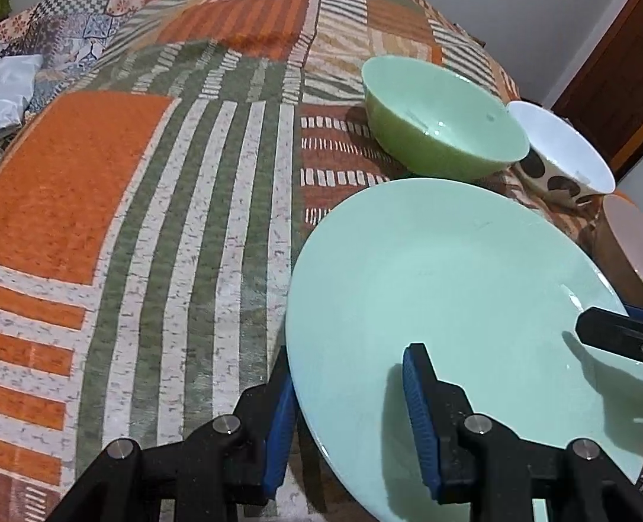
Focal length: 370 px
Prompt: I want the one farther from the camera, the point at [594, 270] or the point at [193, 85].
Response: point at [193, 85]

Prompt: Which one is less deep in the scene, the point at [190, 305] or the point at [216, 101]?
Response: point at [190, 305]

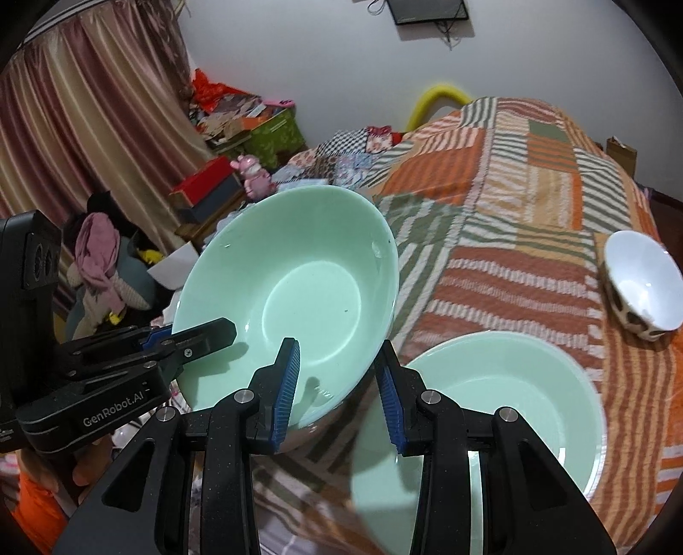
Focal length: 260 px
Prompt: I want the one farther from the camera, the point at [431, 115] or the point at [442, 68].
Response: point at [431, 115]

Prompt: Which one is less deep in the scene, the point at [190, 220] or the point at [187, 317]?
Response: point at [187, 317]

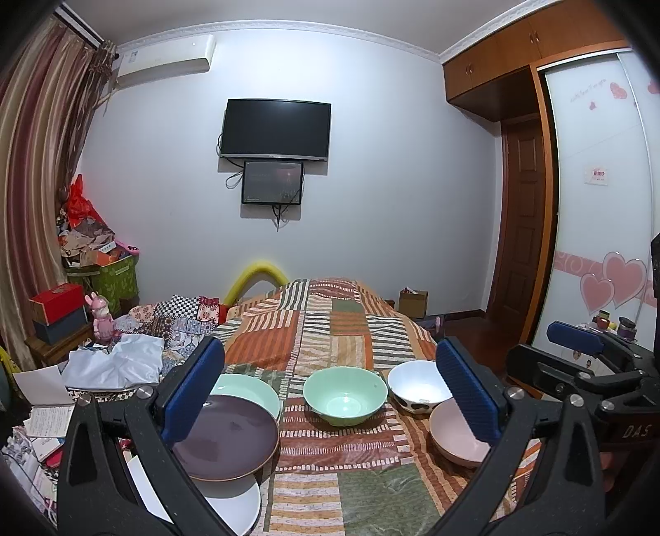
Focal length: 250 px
Prompt: I want the one farther from the camera, the point at [289, 216] or the point at [467, 277].
Response: point at [467, 277]

